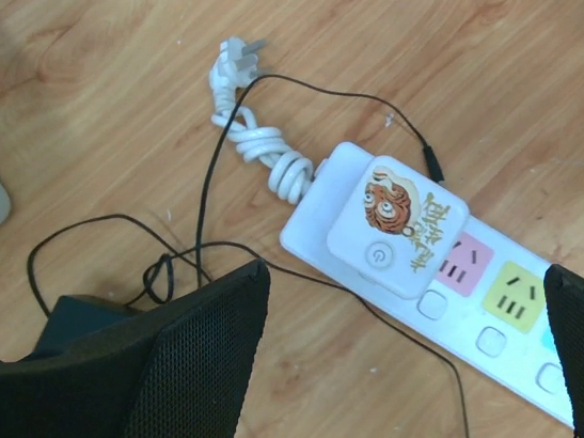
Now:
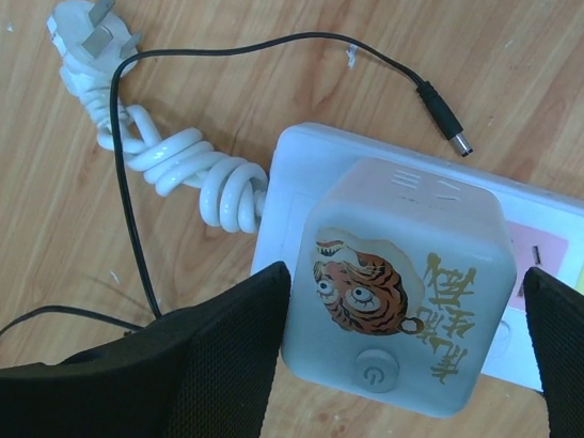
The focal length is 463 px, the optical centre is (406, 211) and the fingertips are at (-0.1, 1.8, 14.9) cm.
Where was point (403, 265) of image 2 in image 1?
[413, 195]
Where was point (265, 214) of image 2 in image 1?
[307, 194]
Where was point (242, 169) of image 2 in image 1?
[303, 160]
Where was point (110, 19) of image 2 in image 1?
[254, 55]
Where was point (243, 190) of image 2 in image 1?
[300, 173]
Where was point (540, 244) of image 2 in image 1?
[477, 249]
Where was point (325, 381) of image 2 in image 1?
[348, 258]
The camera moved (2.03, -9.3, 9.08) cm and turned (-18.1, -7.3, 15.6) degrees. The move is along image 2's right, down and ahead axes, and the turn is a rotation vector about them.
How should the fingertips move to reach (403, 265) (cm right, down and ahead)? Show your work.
Same point in image 1: (413, 195)
Lens distortion: small
Corrected for the turn = (413, 195) rotated by (18.1, 7.3, -15.6) degrees = (449, 33)
Shift in y = 33 - 265 = -232 px
Pixels from centre = 33 - 211 = -178 px
Depth = (focal length × move down - pixels from centre × move ahead) / shift = (463 × (-9.3) - (-178) × 9.08) / (-232) = (-4305.9 - (-1616.24)) / (-232) = -2689.66 / (-232) = 11.6 cm
Right of the camera = (x - centre x) × depth / focal length = (403 - 406) × 11.6 / 463 = -0.1 cm
Down from the camera = (y - centre y) × depth / focal length = (265 - 211) × 11.6 / 463 = 1.4 cm
From the fingertips = (right, down, depth) - fingertips = (-0.1, 1.4, 11.6) - (-0.1, 1.8, 14.9) = (0.0, -0.4, -3.3) cm
Would closing now pinch that exact spot? no
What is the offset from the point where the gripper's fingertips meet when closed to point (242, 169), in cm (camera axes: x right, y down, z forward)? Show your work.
Same point in image 1: (303, 160)
Lens distortion: small
Corrected for the turn = (303, 160) rotated by (18.1, 7.3, -15.6) degrees = (327, 31)
Shift in y = 31 - 169 = -138 px
Pixels from centre = 31 - 211 = -180 px
Depth = (focal length × move down - pixels from centre × move ahead) / shift = (463 × (-9.3) - (-180) × 9.08) / (-138) = (-4305.9 - (-1634.4)) / (-138) = -2671.5 / (-138) = 19.4 cm
Right of the camera = (x - centre x) × depth / focal length = (242 - 406) × 19.4 / 463 = -6.9 cm
Down from the camera = (y - centre y) × depth / focal length = (169 - 211) × 19.4 / 463 = -1.8 cm
From the fingertips = (right, down, depth) - fingertips = (-6.9, -1.8, 19.4) - (-0.1, 1.8, 14.9) = (-6.8, -3.6, 4.5) cm
Would closing now pinch that exact spot? no
